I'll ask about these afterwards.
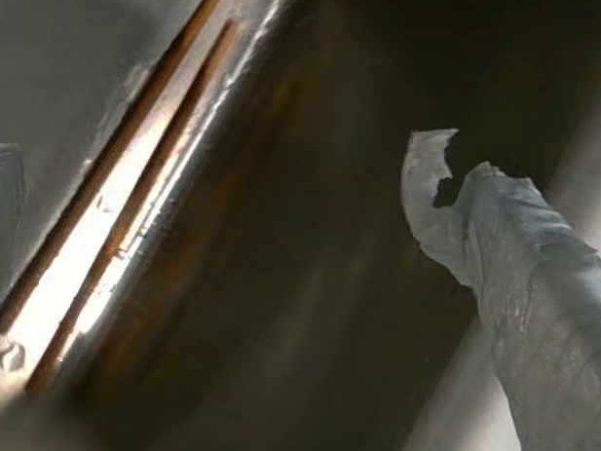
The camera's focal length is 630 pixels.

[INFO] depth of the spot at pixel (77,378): 12.8 inches
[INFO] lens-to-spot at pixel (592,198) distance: 8.8 inches
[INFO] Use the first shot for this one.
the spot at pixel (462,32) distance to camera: 10.9 inches
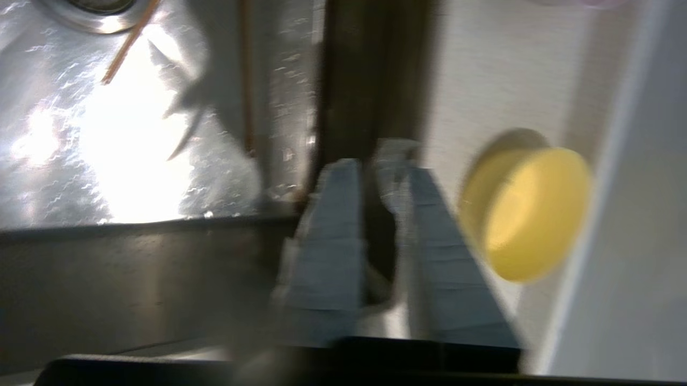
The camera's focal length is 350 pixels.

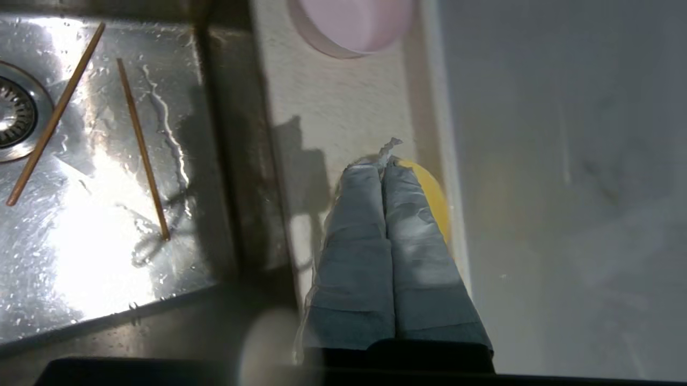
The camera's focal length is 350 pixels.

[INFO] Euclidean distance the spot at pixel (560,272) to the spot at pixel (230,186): 15.3 inches
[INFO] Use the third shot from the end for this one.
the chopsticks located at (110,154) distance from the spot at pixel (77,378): 4.8 inches
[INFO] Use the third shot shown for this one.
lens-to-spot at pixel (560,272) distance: 11.1 inches
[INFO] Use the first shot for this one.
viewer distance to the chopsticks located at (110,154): 12.9 inches
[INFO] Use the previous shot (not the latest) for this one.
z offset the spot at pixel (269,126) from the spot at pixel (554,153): 5.4 inches
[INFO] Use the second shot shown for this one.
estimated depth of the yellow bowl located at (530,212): 12.7 inches
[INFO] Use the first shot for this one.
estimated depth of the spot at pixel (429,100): 10.8 inches
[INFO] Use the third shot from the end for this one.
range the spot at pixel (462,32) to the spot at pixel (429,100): 1.3 inches
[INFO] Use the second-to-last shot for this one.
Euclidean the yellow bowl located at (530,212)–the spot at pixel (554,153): 2.4 inches
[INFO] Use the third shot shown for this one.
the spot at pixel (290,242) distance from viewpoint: 12.9 inches
